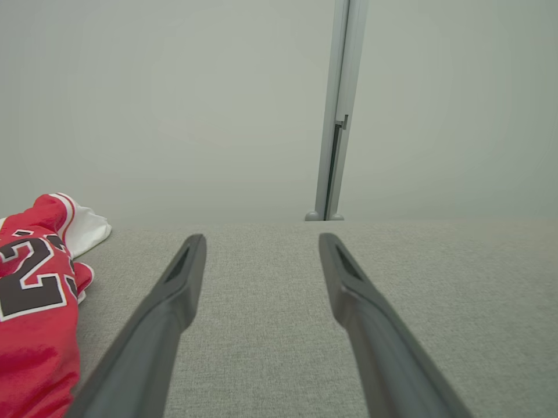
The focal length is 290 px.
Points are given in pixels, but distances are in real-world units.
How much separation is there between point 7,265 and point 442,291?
39.6 centimetres

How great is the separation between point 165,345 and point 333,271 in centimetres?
5.1

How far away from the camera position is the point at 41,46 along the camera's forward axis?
0.589 m

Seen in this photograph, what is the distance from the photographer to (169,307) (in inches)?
2.80

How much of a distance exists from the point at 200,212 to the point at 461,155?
724mm

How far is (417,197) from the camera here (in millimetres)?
814

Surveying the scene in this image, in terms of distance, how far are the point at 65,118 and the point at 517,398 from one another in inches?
35.19

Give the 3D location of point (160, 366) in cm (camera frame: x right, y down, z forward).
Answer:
(-2.8, 3.7, 6.3)

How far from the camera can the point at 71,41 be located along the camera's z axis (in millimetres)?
594

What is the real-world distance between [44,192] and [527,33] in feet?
4.110

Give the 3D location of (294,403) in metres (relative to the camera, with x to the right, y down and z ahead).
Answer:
(0.011, 0.136, 0.190)

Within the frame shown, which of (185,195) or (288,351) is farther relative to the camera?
(185,195)

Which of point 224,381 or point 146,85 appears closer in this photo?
point 224,381

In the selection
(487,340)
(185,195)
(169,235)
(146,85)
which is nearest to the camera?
(487,340)

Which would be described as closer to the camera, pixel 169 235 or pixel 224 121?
pixel 169 235

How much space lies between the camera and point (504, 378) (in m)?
0.211

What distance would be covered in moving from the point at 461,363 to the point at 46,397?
0.987ft

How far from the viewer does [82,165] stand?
0.701 m

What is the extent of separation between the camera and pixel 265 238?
0.412 metres

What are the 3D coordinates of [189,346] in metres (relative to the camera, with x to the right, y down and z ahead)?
(-0.075, 0.116, 0.229)

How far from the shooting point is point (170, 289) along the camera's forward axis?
0.248ft

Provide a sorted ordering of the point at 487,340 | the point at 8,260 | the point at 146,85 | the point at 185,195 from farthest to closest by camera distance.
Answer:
1. the point at 185,195
2. the point at 146,85
3. the point at 487,340
4. the point at 8,260

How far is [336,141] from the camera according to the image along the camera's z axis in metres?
0.743
